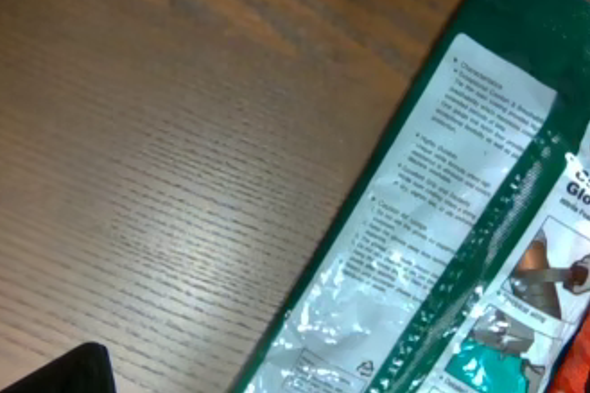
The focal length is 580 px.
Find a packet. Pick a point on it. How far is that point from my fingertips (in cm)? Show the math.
Where the fingertips would meet: at (341, 377), depth ≈ 9.5 cm
Packet: at (560, 115), depth ≈ 25.1 cm
Ahead = object depth − fingertip depth = 25.1 − 9.5 = 15.6 cm
Right of the fingertips ≈ 9.3 cm
Down from the fingertips ≈ -5.8 cm
Distance = √(ahead² + right² + down²) = √(15.6² + 9.3² + (-5.8)²) = 19.1 cm
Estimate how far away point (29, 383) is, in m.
0.077
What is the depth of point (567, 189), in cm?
25.3
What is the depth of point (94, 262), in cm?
26.9
